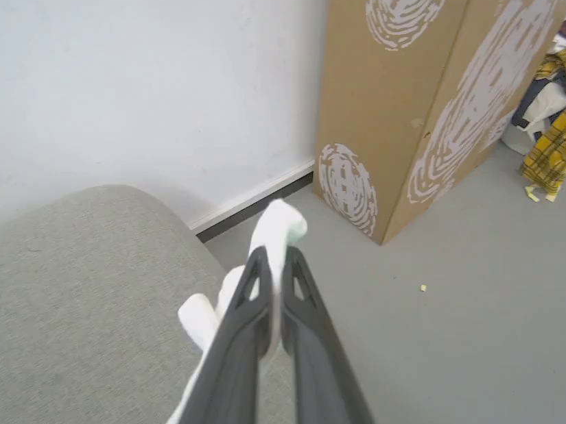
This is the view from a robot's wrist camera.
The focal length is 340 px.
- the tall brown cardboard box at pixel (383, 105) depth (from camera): 60 cm
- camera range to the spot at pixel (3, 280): 35 cm
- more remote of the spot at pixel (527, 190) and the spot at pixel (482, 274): the spot at pixel (527, 190)
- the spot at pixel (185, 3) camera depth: 48 cm
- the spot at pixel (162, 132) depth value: 58 cm
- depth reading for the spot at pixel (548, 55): 81 cm
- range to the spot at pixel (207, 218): 79 cm
